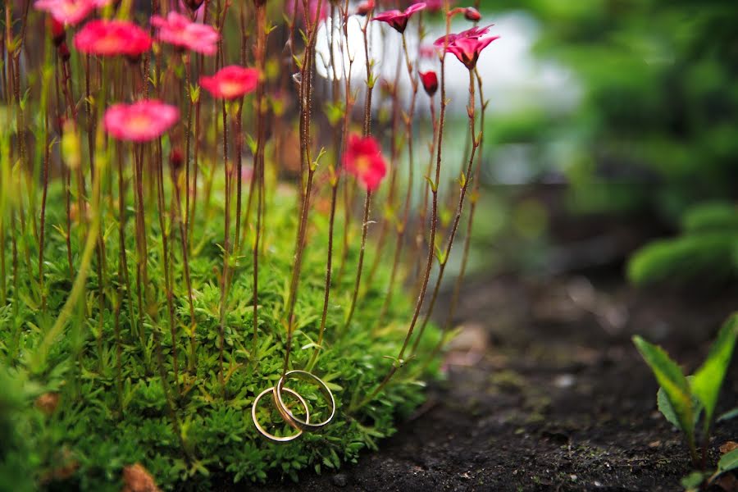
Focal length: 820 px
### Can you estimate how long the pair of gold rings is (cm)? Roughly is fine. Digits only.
3

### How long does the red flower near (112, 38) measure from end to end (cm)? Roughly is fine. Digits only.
2

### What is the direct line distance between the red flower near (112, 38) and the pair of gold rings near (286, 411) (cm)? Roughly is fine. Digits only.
14

